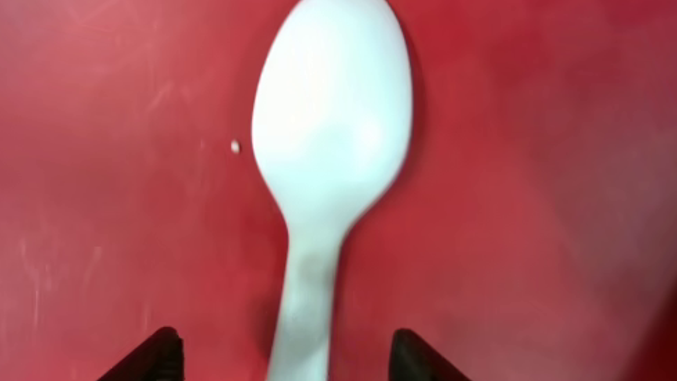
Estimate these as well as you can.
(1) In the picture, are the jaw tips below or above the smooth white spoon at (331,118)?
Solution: below
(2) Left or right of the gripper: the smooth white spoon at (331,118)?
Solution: right
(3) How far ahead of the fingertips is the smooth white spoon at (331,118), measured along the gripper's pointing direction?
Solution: 2.3 centimetres
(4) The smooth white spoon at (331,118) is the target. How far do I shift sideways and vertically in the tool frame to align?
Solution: 1.0 centimetres right, then 4.4 centimetres up
